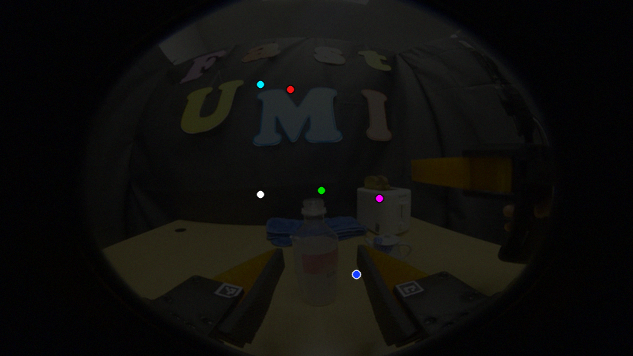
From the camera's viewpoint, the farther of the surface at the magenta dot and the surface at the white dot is the surface at the white dot.
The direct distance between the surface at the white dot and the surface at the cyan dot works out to 62.0 cm.
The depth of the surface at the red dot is 64.2 cm.
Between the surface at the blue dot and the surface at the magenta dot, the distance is 29.3 cm.
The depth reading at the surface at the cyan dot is 62.0 cm.
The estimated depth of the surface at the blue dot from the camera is 29.8 cm.
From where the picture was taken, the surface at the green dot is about 67.3 cm away.
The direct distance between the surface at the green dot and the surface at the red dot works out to 57.5 cm.
